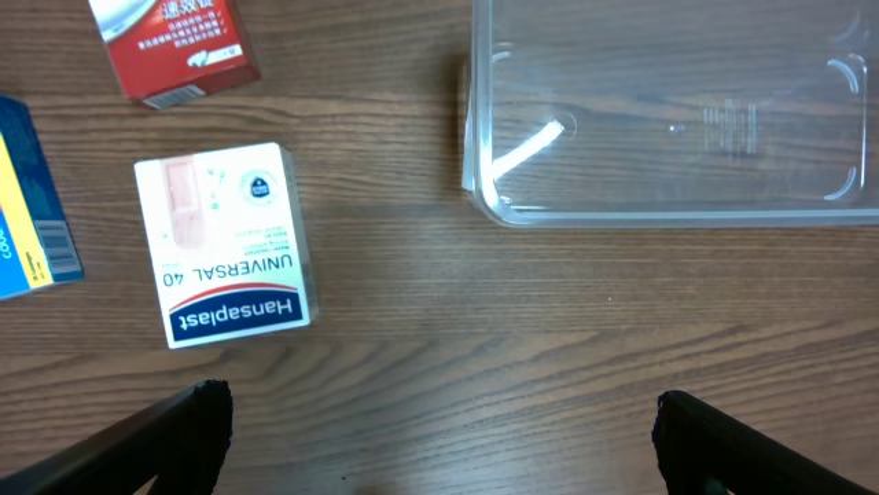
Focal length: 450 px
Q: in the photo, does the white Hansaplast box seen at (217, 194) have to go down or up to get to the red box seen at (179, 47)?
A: up
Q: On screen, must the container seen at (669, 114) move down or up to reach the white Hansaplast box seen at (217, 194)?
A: down
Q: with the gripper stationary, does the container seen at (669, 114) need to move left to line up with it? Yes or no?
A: Yes
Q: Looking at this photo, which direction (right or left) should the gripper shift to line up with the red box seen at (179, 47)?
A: left
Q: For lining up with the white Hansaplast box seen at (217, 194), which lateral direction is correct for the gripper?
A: left
